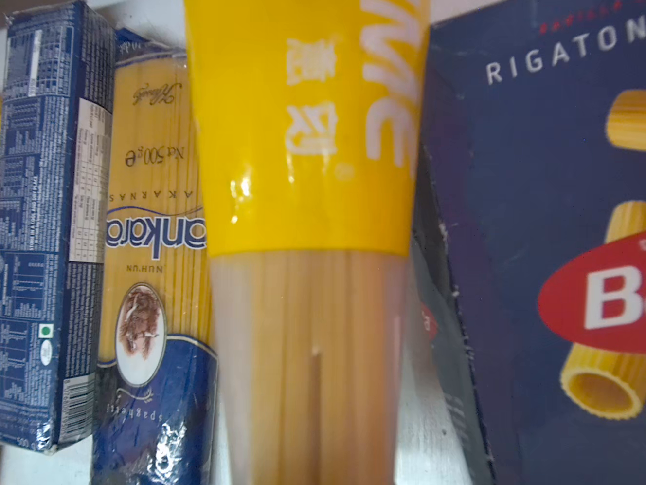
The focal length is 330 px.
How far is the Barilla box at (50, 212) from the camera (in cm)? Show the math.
Actual size: about 26.2 cm
Opposite edges: (32, 449), (66, 3)
Size in pixels = sqrt((66 - 32)^2 + (449 - 3)^2) = 447 px
Depth = focal length * actual size / size in pixels = 330 * 26.2 / 447 = 19.3 cm
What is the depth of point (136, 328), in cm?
19.5
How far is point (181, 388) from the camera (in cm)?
18.7
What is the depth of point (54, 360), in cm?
20.0
